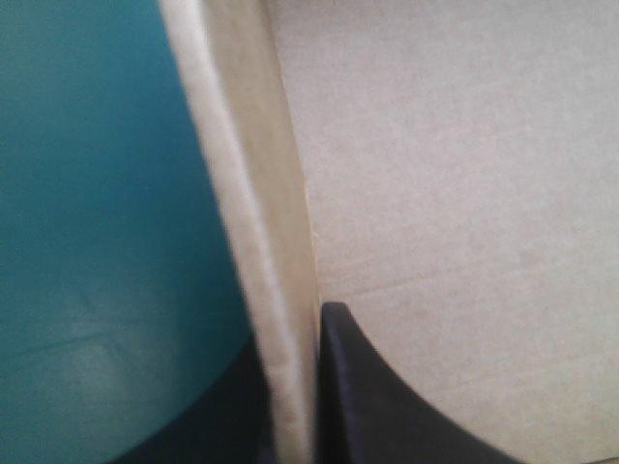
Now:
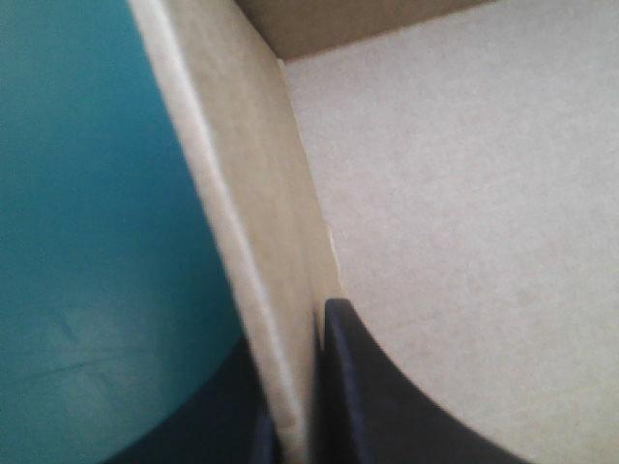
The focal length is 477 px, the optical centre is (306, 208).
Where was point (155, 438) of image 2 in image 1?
on the gripper
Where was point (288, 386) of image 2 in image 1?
moved
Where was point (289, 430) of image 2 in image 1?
moved
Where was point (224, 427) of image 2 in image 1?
on the gripper
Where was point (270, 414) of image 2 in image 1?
on the gripper
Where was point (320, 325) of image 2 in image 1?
moved
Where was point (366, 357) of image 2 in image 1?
on the gripper
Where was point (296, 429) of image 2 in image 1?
moved
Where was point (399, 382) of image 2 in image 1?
on the gripper
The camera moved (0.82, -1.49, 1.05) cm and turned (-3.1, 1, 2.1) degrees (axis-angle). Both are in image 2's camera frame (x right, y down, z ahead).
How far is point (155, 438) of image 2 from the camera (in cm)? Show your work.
Same point in image 1: it moves with the camera, so can't triangulate
Depth ≈ 6.4 cm
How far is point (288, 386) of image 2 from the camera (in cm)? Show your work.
Same point in image 1: it moved, so can't triangulate
Depth ≈ 7.5 cm
